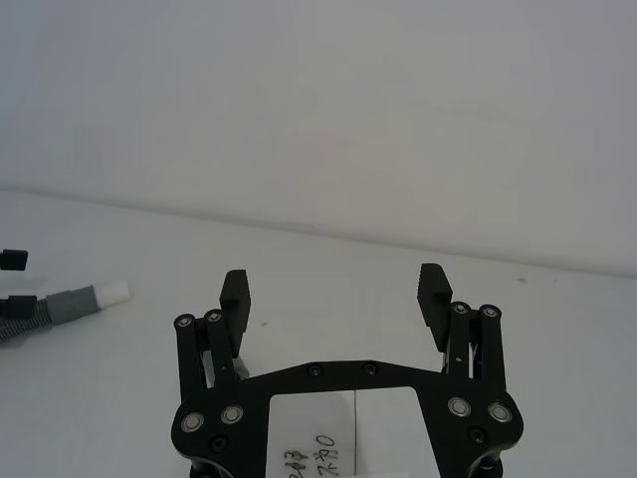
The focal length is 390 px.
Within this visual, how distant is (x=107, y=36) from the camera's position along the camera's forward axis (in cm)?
42.6

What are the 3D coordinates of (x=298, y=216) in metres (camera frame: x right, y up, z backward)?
(-0.028, 0.027, -0.486)

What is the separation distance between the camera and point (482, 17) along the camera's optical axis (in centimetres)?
34.8

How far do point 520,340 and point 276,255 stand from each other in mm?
263

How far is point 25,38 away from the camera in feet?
1.449

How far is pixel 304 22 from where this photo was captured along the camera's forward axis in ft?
1.244

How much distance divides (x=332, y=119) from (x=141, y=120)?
23.6 cm

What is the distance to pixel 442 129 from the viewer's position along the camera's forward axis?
39.9 cm

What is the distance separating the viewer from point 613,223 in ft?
1.355

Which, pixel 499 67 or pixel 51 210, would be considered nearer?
pixel 499 67

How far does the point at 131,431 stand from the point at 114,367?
62 millimetres

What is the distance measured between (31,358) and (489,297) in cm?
42.2

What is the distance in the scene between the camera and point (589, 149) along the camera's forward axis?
0.381 meters

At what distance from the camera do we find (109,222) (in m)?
0.491

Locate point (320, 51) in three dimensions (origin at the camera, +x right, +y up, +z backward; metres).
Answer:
(0.001, 0.187, -0.388)

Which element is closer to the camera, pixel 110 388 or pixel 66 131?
pixel 110 388

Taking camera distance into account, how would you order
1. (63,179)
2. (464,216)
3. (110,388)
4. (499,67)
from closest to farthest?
1. (110,388)
2. (499,67)
3. (464,216)
4. (63,179)

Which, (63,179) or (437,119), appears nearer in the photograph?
(437,119)

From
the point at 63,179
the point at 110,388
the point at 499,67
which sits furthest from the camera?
the point at 63,179

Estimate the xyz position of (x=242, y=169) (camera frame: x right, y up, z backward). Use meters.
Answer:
(-0.094, 0.083, -0.471)

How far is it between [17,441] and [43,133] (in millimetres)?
399

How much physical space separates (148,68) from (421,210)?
0.348 meters

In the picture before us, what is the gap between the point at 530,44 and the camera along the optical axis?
1.152ft
